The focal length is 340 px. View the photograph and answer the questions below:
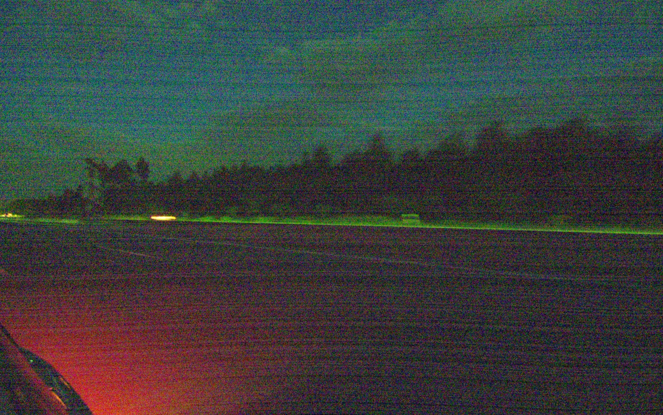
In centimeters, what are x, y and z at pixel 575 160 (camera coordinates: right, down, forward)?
(3113, -548, 4303)

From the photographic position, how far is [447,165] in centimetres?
5289

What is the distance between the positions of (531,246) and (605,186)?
42.3 meters

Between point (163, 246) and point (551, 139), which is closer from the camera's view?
point (163, 246)

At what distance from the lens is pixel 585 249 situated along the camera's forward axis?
7746 millimetres

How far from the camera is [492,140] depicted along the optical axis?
5059cm

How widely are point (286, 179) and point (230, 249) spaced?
64.3m

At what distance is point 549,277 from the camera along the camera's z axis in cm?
696

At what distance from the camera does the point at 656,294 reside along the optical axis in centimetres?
546

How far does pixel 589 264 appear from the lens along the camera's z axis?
757cm

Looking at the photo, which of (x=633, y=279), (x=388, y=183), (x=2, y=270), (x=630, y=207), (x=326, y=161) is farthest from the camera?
(x=326, y=161)

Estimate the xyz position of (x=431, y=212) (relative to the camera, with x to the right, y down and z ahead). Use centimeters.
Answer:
(1250, 66, 4079)

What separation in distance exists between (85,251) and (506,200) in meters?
33.8

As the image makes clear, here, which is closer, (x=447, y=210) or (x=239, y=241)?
(x=239, y=241)

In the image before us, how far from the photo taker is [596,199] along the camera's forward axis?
39540 mm

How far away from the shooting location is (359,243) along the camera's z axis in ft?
38.6

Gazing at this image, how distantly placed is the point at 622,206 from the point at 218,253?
44381 mm

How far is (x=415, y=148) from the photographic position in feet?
217

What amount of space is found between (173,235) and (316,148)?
54.3m

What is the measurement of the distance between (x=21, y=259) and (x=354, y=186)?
62840 mm

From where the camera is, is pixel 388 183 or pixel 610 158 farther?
pixel 388 183

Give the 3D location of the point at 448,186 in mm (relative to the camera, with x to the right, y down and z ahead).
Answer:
(18839, -2928, 53141)

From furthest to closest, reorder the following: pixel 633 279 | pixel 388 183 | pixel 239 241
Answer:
1. pixel 388 183
2. pixel 239 241
3. pixel 633 279
